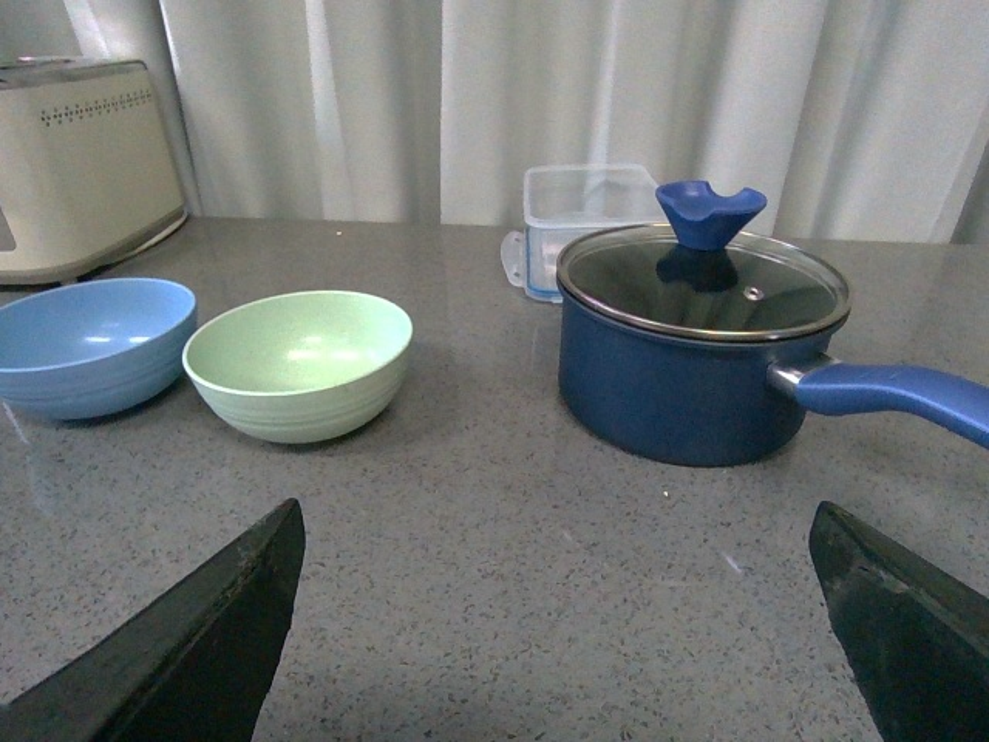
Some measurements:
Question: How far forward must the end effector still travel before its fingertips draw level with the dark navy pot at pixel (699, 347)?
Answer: 19.4 centimeters

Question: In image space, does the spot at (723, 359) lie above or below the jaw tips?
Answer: above

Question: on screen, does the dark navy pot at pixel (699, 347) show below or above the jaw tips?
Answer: above

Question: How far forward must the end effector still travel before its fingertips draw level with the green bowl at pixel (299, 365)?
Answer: 29.4 centimeters

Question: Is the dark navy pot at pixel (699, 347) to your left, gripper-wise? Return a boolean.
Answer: false

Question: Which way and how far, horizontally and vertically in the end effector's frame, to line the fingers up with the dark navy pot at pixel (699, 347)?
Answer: 9.2 centimeters right, 6.8 centimeters down

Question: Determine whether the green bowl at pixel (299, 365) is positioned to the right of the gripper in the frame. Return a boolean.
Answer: false

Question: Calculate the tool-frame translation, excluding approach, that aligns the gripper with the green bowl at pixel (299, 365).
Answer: 14.4 centimeters left, 13.4 centimeters down

